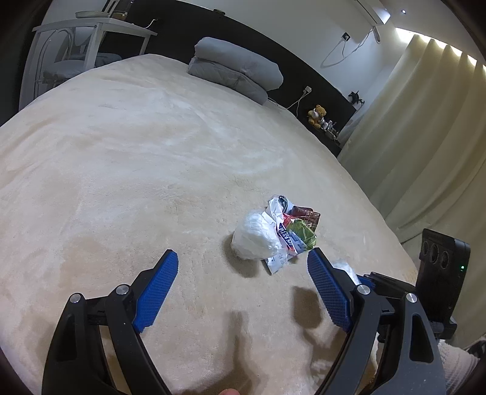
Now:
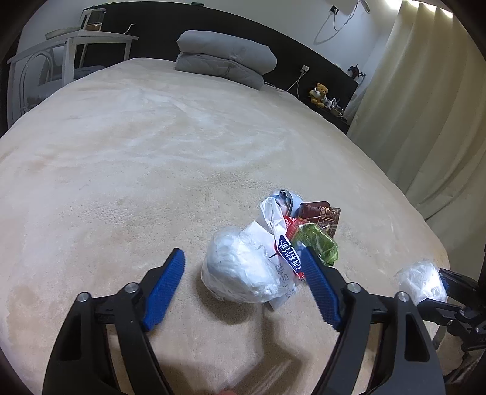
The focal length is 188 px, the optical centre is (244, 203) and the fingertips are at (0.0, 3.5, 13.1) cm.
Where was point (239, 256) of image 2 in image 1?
[262, 224]
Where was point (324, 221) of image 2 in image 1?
[308, 220]
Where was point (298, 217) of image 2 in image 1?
[290, 214]
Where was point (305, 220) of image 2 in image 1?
[295, 217]
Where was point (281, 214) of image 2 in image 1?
[281, 210]
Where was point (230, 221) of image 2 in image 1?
[244, 212]
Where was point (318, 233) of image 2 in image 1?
[304, 226]
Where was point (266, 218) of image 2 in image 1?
[272, 211]
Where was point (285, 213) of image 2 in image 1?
[282, 211]
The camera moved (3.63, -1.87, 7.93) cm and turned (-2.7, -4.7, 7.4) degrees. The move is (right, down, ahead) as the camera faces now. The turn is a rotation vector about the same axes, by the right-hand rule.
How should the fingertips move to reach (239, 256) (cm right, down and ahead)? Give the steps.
Match in image 1: (262, 224)
Lens distortion: small
Corrected for the turn = (262, 224) rotated by (2.7, 4.7, -7.4) degrees = (280, 212)
Parallax in y = 212 - 256 = -44 px
Pixels from centre = 212 - 203 = 9 px
Depth = (focal length * move down - pixels from centre * move ahead) / parallax = (188 * (-1.87) - 9 * 7.93) / (-44) = (-351.56 - 71.37) / (-44) = -422.93 / (-44) = 9.6 cm
Right of the camera = (x - centre x) * depth / focal length = (239 - 244) * 9.6 / 188 = -0.3 cm
Down from the camera = (y - centre y) * depth / focal length = (256 - 203) * 9.6 / 188 = 2.7 cm
Offset = (right, down, depth) - fingertips = (-0.3, 2.7, 9.6) - (0.0, 3.5, 13.1) = (-0.3, -0.8, -3.5) cm
Between the fingers? maybe
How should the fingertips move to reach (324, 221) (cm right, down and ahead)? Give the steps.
Match in image 1: (308, 220)
Lens distortion: small
Corrected for the turn = (308, 220) rotated by (2.7, 4.7, -7.4) degrees = (327, 202)
Parallax in y = 202 - 221 = -19 px
Pixels from centre = 202 - 203 = -1 px
Depth = (focal length * move down - pixels from centre * move ahead) / parallax = (188 * (-1.87) - (-1) * 7.93) / (-19) = (-351.56 - (-7.93)) / (-19) = -343.63 / (-19) = 18.1 cm
Right of the camera ~ 8.3 cm
Down from the camera ~ 1.9 cm
Offset = (right, down, depth) - fingertips = (8.3, 1.9, 18.1) - (0.0, 3.5, 13.1) = (8.3, -1.6, 5.0) cm
Between the fingers? no
